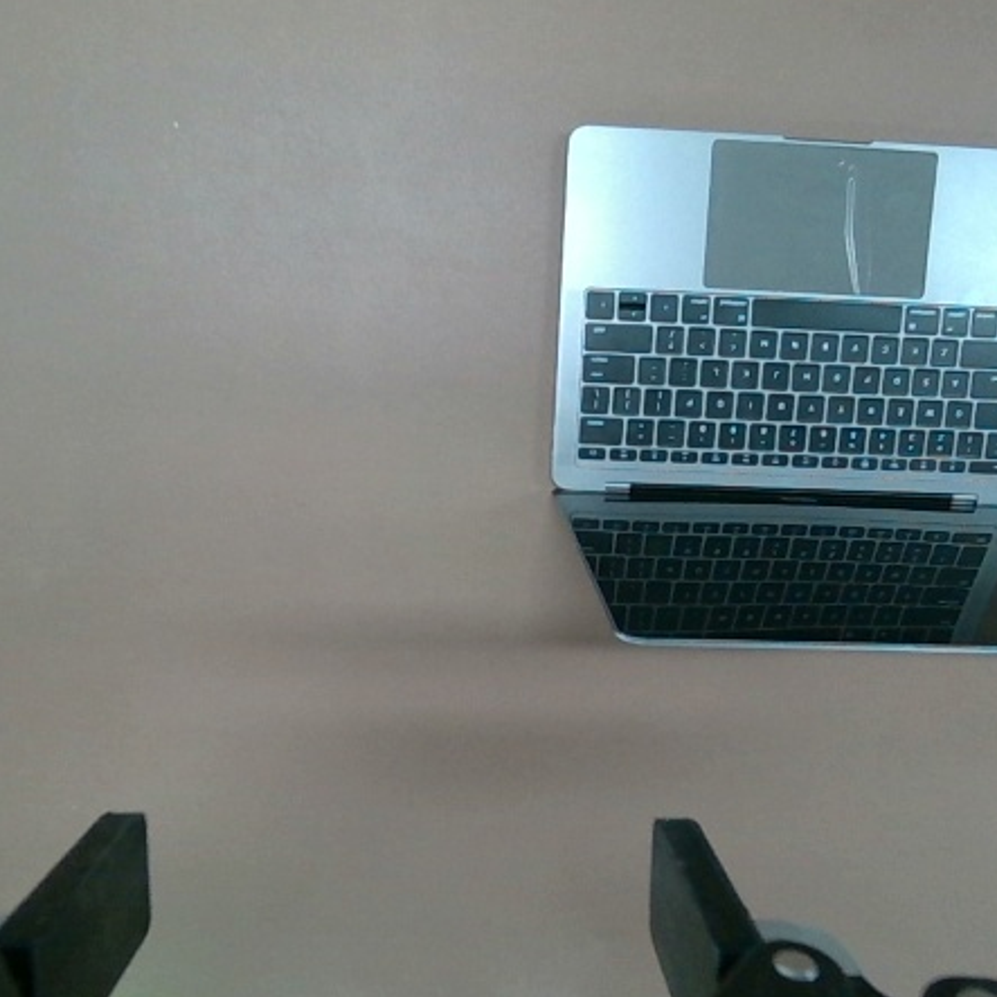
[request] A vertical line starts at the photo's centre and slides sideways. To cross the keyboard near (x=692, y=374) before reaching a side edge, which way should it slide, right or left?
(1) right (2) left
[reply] 1
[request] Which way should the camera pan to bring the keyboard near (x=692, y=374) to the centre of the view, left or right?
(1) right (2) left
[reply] 1
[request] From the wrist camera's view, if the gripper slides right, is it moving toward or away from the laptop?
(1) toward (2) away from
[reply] 1
